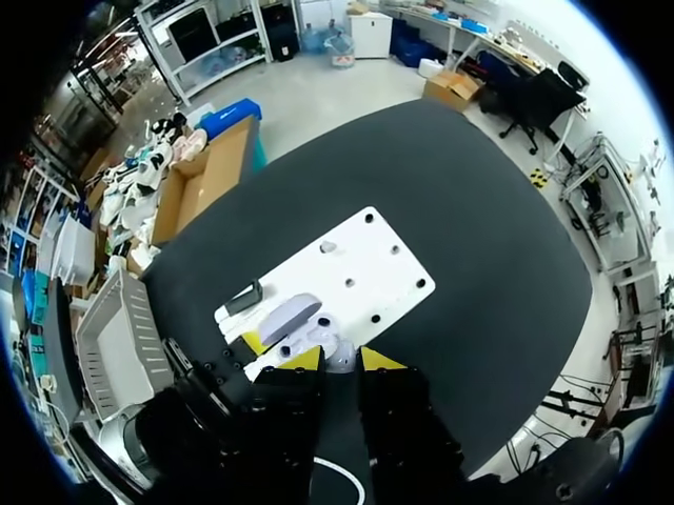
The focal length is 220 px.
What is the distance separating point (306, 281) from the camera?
306 mm

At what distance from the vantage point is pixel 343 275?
30.7 cm

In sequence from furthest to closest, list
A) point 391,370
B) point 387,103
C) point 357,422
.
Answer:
point 387,103 → point 357,422 → point 391,370

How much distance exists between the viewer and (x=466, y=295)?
300 mm

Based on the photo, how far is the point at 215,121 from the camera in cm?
89.3

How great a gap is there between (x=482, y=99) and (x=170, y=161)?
2.475 metres

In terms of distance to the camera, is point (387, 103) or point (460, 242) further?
point (387, 103)

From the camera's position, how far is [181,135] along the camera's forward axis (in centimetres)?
73.3

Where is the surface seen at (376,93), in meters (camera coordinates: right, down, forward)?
(0.302, -1.488, 1.494)

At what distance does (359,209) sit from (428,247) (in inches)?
4.78

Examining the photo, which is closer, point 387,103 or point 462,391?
point 462,391

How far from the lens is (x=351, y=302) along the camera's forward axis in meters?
0.296

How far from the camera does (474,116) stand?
4.686 feet

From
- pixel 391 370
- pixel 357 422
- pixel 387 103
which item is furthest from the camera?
pixel 387 103

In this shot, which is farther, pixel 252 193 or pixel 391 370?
pixel 252 193

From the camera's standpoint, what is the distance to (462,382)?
0.267 m

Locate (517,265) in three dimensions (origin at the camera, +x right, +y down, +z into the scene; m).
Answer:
(0.316, 0.003, 0.308)

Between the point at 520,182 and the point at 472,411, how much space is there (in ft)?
1.554

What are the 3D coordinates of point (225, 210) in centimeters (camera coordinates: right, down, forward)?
(-20.9, -9.6, 35.4)

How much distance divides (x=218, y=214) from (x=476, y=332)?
0.480 meters

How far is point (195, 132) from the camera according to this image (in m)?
0.689

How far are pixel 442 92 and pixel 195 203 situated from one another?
1.978 metres

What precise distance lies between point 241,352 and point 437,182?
1.262ft
